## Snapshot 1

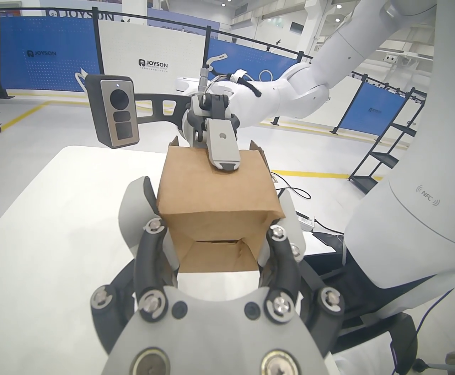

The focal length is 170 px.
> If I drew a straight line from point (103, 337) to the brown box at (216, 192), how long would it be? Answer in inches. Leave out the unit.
3.2
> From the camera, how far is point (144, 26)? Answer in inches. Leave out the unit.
78.7
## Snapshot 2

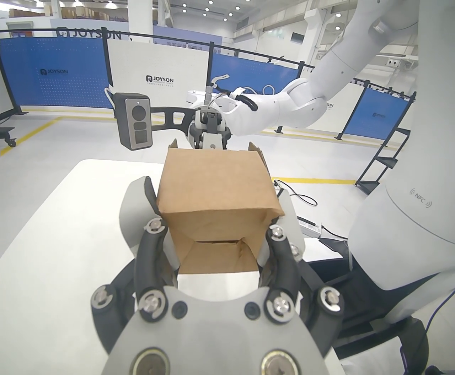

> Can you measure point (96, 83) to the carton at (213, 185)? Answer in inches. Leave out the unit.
127.4
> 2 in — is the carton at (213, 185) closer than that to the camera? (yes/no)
no
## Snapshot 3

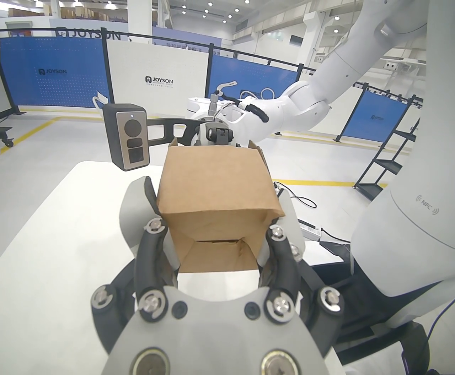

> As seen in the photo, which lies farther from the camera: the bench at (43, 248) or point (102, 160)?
point (102, 160)
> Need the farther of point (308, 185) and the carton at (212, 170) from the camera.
point (308, 185)
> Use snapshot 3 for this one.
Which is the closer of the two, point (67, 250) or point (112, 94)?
point (67, 250)
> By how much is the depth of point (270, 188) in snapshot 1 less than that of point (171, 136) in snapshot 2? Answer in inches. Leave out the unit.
89.3
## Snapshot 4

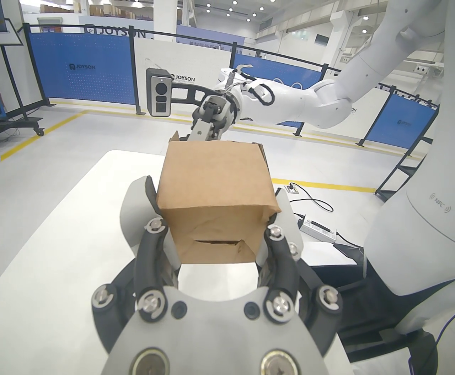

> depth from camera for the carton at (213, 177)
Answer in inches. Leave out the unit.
4.4
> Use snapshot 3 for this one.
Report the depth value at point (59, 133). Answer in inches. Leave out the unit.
78.5
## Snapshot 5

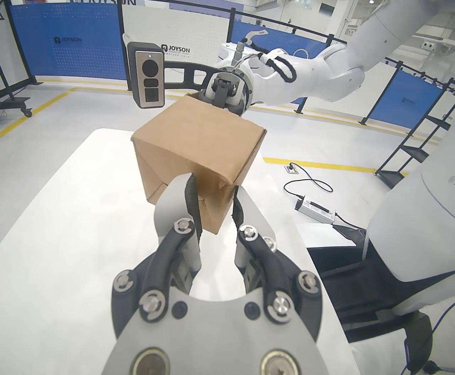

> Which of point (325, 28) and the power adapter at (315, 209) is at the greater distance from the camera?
point (325, 28)
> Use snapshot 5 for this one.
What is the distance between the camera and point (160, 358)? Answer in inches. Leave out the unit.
1.9
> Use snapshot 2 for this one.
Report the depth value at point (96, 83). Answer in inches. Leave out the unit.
92.4
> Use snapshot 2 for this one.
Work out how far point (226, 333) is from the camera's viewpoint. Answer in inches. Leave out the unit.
2.1
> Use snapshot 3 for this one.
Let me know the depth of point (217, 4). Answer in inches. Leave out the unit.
176.0
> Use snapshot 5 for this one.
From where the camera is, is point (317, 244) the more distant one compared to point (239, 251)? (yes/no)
yes
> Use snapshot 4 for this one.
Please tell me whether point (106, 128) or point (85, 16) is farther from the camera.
point (85, 16)
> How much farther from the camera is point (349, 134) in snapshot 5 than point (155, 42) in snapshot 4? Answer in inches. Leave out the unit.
16.0
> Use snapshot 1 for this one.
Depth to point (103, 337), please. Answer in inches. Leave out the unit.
2.3
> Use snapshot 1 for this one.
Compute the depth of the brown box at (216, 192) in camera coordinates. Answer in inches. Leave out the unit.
4.1
